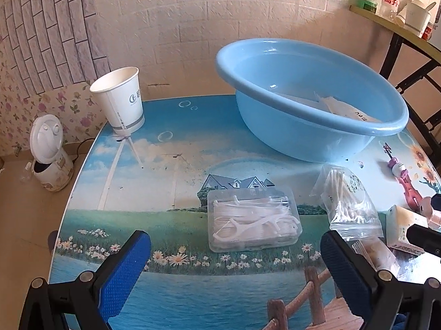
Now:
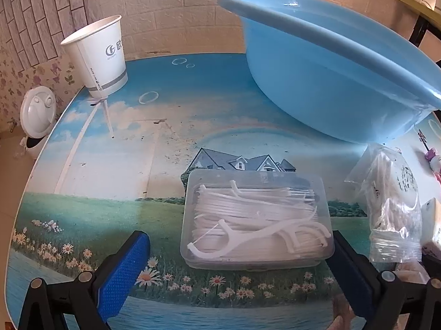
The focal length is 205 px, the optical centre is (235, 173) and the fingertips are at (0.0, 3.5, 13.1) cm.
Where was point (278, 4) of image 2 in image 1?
[260, 52]
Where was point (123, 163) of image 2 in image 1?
[154, 186]
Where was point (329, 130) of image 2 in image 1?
[298, 156]
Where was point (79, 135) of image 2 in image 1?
[112, 165]
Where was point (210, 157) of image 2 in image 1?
[216, 180]
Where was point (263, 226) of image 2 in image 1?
[256, 220]
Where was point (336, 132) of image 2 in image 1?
[303, 157]
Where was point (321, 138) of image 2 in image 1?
[293, 161]
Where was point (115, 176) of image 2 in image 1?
[149, 195]
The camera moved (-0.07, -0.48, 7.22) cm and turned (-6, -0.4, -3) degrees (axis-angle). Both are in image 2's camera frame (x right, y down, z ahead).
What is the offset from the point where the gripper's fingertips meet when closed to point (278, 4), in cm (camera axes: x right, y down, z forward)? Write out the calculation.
Same point in image 1: (260, 52)
Lens distortion: too large to triangulate
Depth ≈ 19.4 cm
Right of the camera ≈ 5.6 cm
Down from the camera ≈ -21.7 cm
From the fingertips = (right, down, depth) − fingertips = (5.6, -21.7, 19.4) − (0.0, 3.5, 13.1) = (5.6, -25.2, 6.3) cm
Between the fingers? no
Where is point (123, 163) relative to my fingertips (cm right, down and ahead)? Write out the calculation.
Same point in image 1: (154, 186)
Lens distortion: too large to triangulate
Depth ≈ 14.3 cm
Right of the camera ≈ -8.7 cm
Down from the camera ≈ -0.7 cm
From the fingertips = (right, down, depth) − fingertips = (-8.7, -0.7, 14.3) − (0.0, 3.5, 13.1) = (-8.7, -4.2, 1.2) cm
Between the fingers? no
